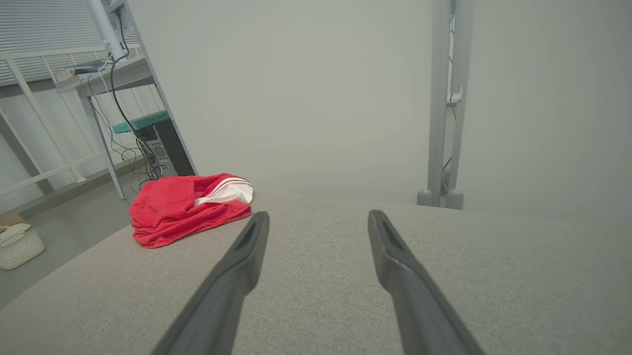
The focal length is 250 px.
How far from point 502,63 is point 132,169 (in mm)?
2855

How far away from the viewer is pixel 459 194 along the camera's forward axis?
645 mm

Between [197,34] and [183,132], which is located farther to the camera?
[183,132]

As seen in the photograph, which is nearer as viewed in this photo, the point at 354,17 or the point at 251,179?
the point at 354,17

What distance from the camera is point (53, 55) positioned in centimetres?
170.6

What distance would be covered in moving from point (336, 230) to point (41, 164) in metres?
2.839

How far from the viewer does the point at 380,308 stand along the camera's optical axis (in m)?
0.233

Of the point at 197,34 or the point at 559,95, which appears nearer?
the point at 559,95

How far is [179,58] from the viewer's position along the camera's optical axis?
0.851 meters

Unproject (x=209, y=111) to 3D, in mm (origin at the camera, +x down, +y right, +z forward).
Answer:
(-247, -400, 901)

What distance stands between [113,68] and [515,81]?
1431 millimetres

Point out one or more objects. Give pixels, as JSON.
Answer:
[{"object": "white basket", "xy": [15, 244]}]

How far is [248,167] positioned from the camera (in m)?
0.941

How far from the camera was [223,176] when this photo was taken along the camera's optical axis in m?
0.546

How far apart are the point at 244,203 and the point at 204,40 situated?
627 mm

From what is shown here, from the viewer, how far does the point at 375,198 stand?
2.476 feet

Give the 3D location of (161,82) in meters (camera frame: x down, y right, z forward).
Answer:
(-0.376, -0.616, 0.945)

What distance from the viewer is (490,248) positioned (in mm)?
286
